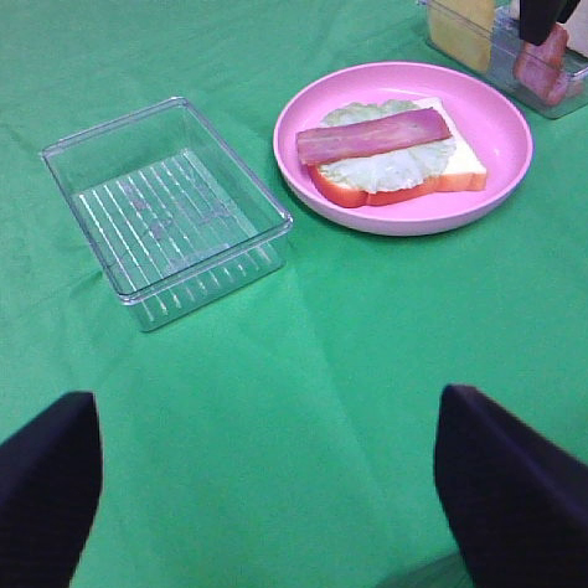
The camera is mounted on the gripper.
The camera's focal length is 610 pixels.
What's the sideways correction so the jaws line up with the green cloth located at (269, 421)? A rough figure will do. 6 mm right
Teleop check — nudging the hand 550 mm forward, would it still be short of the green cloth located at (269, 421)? no
